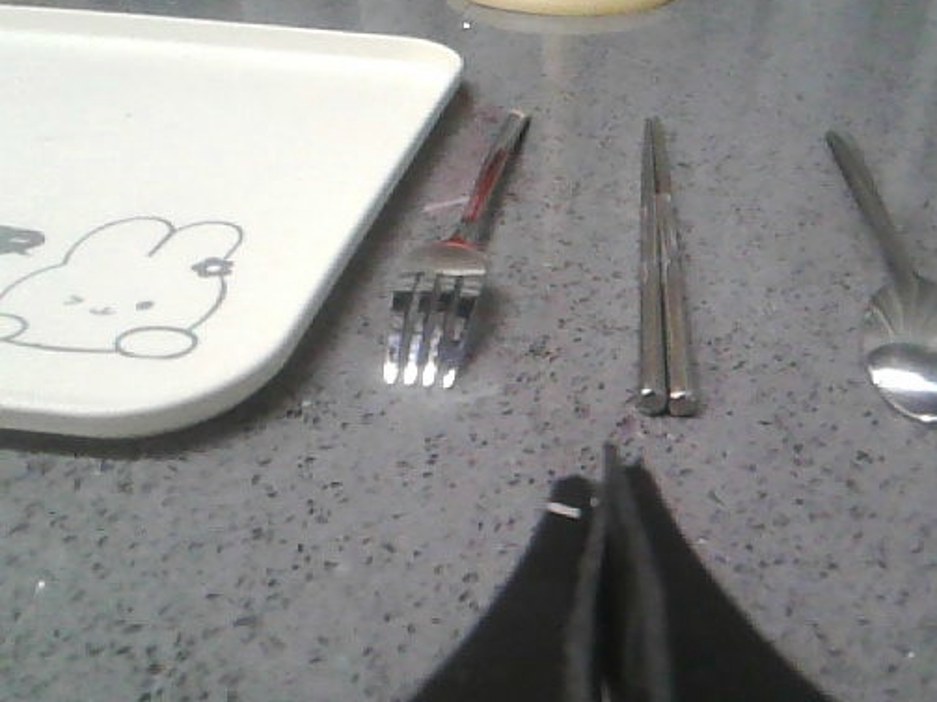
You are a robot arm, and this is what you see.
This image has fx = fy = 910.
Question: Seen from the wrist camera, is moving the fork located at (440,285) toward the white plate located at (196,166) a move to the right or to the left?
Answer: left

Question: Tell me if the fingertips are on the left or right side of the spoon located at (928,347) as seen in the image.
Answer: left

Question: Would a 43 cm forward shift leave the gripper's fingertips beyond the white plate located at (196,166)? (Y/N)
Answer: Y

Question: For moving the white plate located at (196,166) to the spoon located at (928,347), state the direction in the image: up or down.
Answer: down

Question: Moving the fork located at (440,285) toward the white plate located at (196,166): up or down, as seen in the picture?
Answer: up

